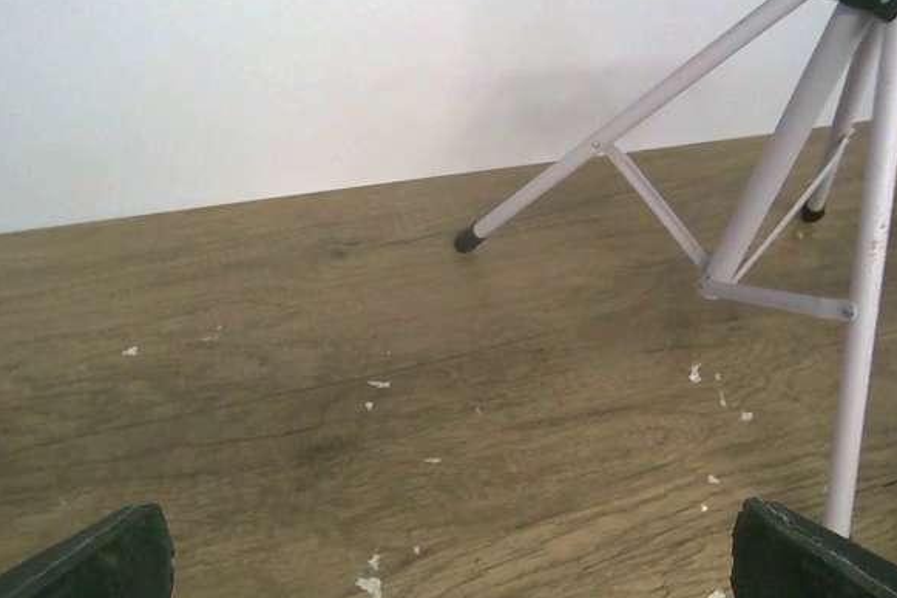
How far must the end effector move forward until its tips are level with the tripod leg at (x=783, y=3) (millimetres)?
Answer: Approx. 284 mm.
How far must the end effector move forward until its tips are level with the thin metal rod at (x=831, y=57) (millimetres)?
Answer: Approx. 284 mm.
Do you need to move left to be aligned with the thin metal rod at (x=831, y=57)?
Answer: No.
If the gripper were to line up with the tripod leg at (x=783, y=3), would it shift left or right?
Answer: Right.
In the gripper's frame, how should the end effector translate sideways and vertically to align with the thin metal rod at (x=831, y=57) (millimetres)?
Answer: Right by 208 mm and up by 63 mm.
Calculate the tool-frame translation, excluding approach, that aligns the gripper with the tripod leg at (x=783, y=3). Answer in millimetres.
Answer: Right by 176 mm and up by 90 mm.
